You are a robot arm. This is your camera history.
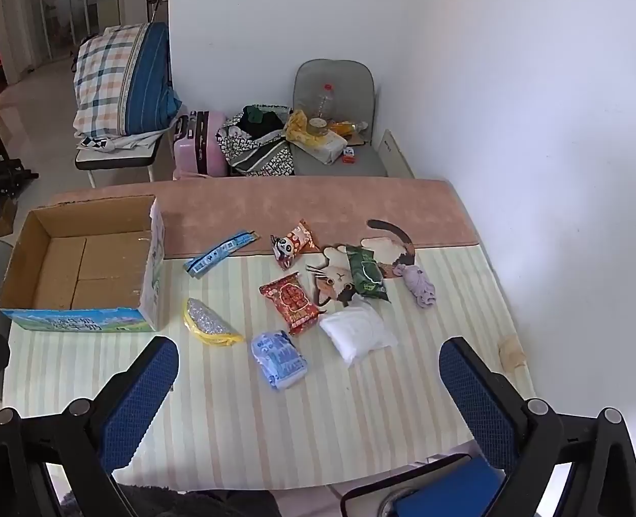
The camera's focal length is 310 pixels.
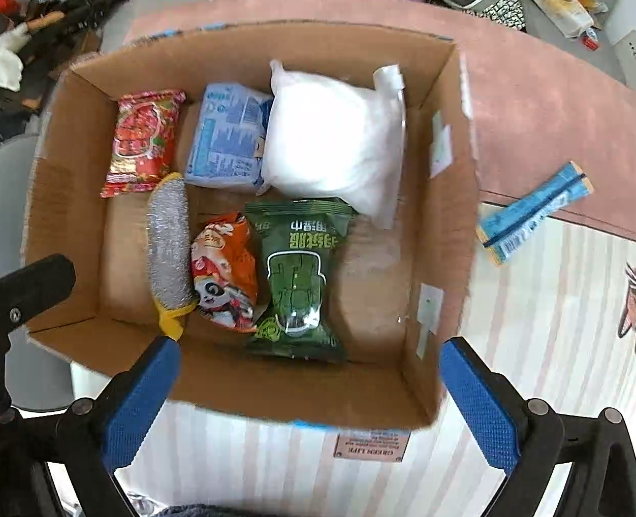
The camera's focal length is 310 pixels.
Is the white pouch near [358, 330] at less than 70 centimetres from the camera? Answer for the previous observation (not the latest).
Yes

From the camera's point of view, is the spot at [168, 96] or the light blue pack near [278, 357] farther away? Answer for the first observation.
The spot at [168, 96]

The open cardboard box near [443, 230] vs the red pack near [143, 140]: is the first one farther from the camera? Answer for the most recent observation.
No

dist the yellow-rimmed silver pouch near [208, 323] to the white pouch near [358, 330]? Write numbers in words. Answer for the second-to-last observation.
Twenty-six centimetres

